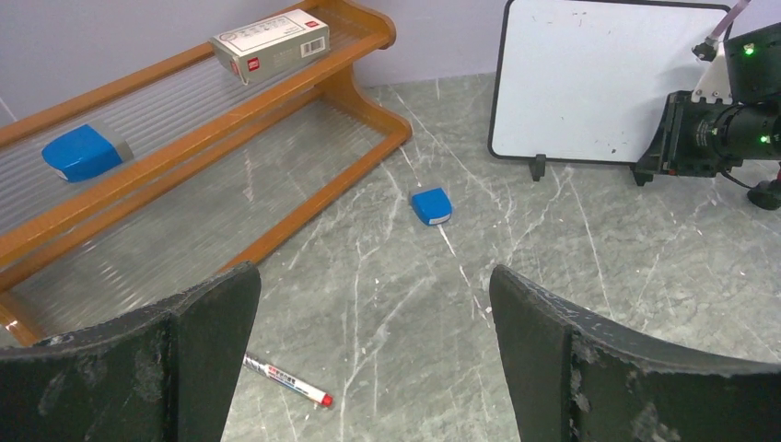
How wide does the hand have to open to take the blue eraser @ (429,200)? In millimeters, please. 47 millimeters
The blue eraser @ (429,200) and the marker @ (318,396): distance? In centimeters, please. 26.7 centimeters
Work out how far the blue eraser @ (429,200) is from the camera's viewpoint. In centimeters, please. 51.2 centimeters
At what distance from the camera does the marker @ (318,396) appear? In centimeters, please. 36.4 centimeters
